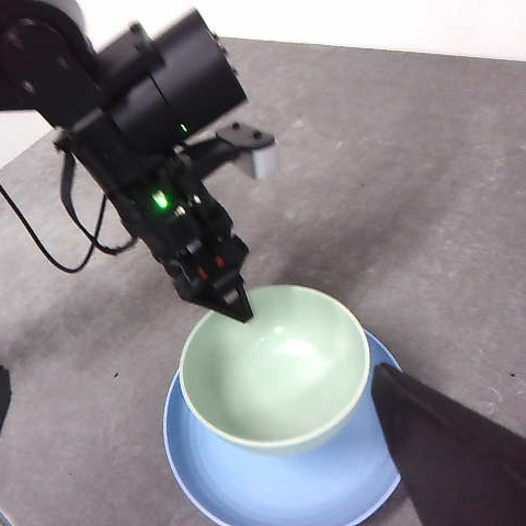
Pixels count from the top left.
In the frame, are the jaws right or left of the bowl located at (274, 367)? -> left
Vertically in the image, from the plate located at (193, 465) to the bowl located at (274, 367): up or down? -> up
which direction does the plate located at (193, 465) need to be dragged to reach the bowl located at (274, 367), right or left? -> right
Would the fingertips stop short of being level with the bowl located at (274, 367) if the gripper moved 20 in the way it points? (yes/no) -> No
